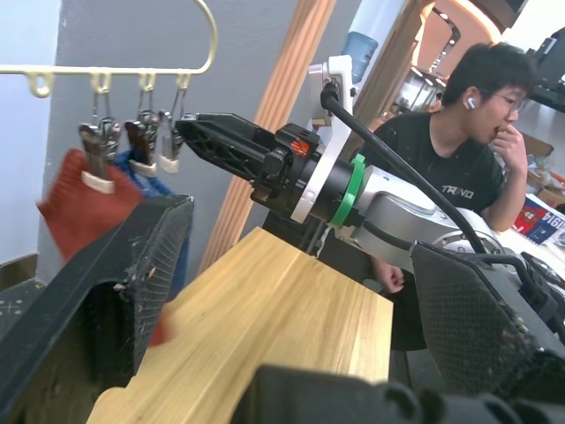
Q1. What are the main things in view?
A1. Robot arm, wooden tabletop, hanging cloths, clips, a person

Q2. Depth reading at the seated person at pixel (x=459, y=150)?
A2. 90.1 cm

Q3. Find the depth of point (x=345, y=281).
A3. 58.4 cm

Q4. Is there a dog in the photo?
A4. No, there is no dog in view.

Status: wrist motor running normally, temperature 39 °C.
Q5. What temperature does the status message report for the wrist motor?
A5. The wrist motor is reported at 39 °C.

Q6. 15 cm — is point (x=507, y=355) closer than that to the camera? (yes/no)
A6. Yes

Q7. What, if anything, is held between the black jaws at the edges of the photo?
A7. Nothing that can be seen

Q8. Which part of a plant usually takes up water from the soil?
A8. The roots

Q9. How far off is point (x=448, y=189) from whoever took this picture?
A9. 92.4 cm

